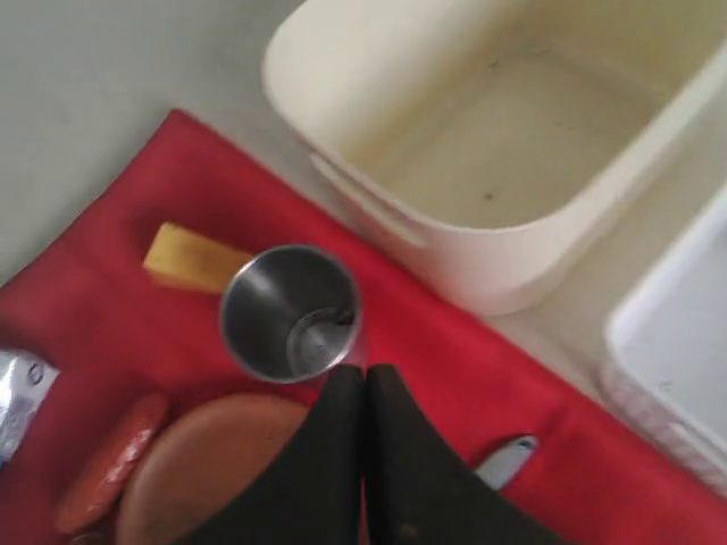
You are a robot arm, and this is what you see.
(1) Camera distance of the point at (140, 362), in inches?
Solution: 15.1 inches
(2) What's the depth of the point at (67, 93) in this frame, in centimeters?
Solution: 51.4 centimeters
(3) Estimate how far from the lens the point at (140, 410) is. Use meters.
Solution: 0.351 meters
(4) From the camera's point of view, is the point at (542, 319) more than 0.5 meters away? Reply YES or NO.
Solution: NO
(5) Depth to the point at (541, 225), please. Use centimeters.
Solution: 23.3 centimeters
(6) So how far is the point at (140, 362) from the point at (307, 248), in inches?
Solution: 6.3 inches
